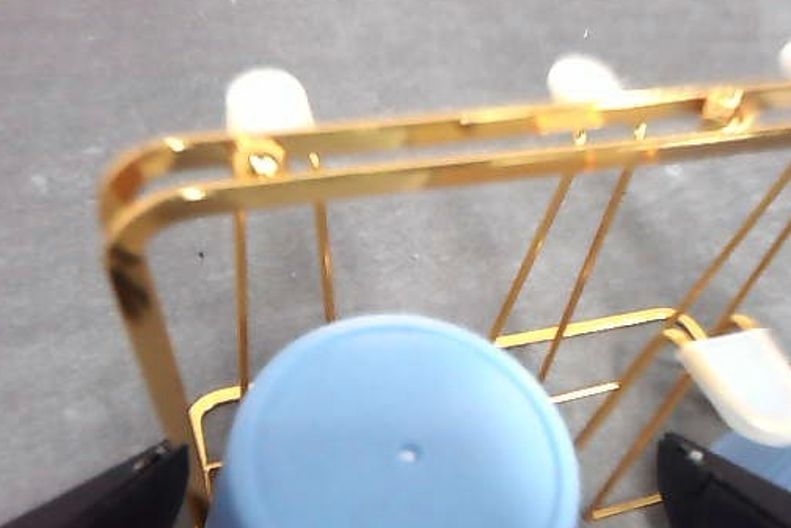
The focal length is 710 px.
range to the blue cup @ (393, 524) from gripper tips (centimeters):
2
